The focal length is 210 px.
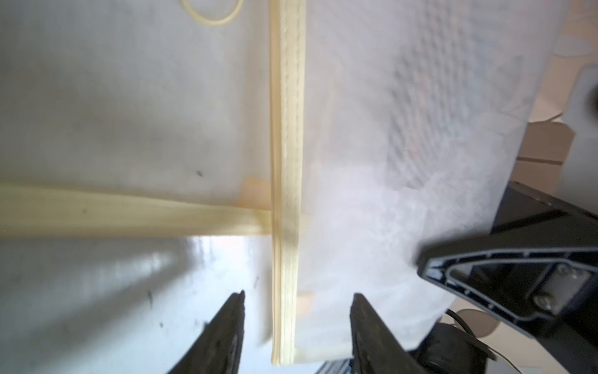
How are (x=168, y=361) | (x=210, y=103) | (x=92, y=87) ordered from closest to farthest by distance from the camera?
(x=92, y=87) < (x=210, y=103) < (x=168, y=361)

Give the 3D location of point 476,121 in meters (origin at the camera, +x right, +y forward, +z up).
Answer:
(0.089, 0.104, 0.030)

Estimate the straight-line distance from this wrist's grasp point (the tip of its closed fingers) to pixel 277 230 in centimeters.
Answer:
3.3

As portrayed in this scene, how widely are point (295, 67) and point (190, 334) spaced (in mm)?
137

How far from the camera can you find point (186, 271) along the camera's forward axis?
0.105 meters

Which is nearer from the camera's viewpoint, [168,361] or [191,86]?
[191,86]

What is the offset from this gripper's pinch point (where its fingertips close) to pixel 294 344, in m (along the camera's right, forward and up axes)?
(-0.003, 0.048, -0.051)

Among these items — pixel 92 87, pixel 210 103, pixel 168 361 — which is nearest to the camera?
pixel 92 87

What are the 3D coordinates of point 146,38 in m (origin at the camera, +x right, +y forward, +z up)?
(-0.051, 0.071, 0.047)

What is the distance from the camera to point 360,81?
8.8cm

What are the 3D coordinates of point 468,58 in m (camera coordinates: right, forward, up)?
(0.075, 0.092, 0.053)

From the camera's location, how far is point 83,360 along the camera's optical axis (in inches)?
3.29

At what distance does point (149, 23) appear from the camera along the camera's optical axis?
7.0cm

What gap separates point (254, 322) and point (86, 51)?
158 millimetres

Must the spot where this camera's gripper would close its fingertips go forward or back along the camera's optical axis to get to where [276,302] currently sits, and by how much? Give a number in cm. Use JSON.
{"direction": "forward", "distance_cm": 2.6}

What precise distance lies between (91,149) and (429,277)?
0.181 m

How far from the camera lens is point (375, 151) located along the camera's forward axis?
0.332ft

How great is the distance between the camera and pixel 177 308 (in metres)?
0.106

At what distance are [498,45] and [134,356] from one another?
21.2 cm

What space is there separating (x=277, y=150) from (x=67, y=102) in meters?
0.066

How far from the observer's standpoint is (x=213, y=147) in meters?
0.095

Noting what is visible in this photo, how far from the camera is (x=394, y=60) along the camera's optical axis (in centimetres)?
8.7

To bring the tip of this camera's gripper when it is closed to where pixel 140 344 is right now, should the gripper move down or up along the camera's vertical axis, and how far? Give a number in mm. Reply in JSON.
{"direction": "down", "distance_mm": 19}

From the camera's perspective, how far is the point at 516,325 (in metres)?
0.133

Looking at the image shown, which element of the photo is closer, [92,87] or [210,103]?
[92,87]

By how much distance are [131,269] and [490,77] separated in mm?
179

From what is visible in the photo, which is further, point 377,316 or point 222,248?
point 222,248
